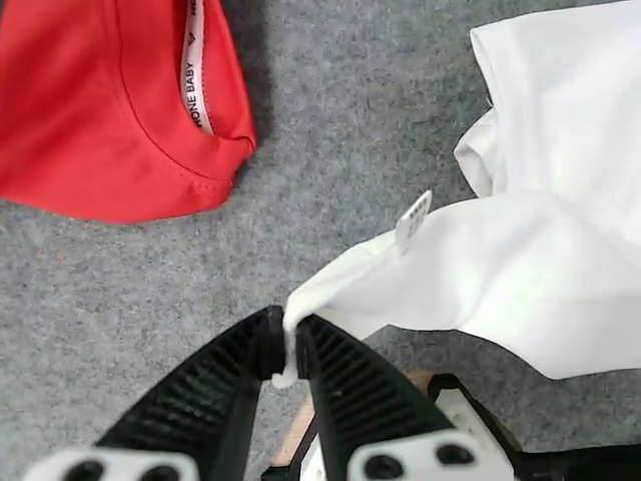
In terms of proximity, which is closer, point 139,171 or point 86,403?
point 139,171

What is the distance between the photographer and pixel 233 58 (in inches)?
6.97

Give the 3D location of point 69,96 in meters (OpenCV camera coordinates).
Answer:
(-0.092, -0.054, 0.176)

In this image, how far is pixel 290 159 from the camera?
212 millimetres

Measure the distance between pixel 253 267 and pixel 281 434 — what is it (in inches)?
3.87

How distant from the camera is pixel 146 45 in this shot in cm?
17.2

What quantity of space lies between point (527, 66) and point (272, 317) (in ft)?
0.46

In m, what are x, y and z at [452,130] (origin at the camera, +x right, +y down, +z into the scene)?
(0.064, -0.048, 0.204)

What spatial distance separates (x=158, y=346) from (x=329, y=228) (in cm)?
11.1

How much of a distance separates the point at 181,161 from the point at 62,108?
0.05 metres

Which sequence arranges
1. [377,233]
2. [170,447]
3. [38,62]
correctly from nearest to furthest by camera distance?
[170,447] → [38,62] → [377,233]

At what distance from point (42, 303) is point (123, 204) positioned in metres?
0.09

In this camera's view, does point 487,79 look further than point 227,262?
No

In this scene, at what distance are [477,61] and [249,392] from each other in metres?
0.17

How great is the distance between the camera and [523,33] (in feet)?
0.59

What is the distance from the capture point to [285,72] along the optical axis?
0.662ft

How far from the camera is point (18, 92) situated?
0.16 m

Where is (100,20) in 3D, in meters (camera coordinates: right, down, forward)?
(-0.072, -0.075, 0.158)

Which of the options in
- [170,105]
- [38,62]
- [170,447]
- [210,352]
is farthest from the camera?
[170,105]

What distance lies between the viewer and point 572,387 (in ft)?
0.77

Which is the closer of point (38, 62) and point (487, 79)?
point (38, 62)

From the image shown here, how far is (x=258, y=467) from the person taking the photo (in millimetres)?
258

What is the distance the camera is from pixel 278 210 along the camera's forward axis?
0.22 meters
